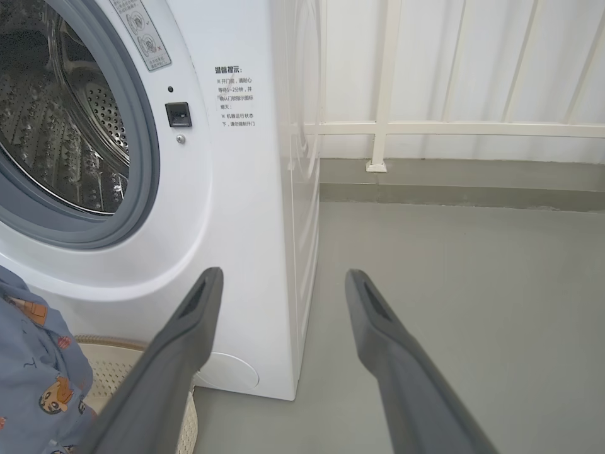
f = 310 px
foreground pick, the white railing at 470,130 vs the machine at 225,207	the machine
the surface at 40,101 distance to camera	19.4 inches
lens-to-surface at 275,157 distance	10.4 inches
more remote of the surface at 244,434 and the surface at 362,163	the surface at 362,163
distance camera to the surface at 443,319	25.6 inches
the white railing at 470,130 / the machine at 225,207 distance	39.9 inches
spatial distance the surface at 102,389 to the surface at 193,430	6.3 inches
